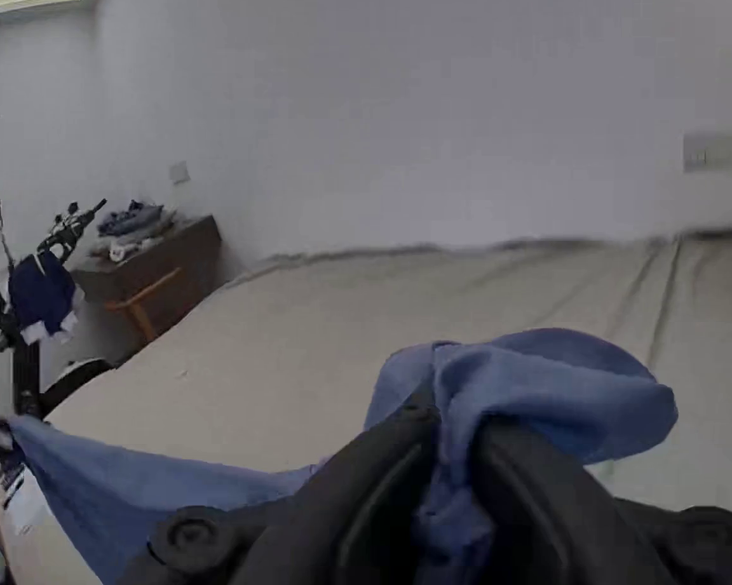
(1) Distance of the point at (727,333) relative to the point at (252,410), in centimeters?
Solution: Around 98.2 centimeters.
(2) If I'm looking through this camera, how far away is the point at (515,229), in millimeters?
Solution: It's about 1042 millimeters away.
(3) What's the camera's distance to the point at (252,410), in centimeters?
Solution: Around 75.3 centimeters.
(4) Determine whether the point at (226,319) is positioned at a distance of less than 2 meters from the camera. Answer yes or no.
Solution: yes
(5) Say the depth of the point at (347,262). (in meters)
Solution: 1.334 meters, roughly.
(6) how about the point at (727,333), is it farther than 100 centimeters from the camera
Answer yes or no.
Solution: no
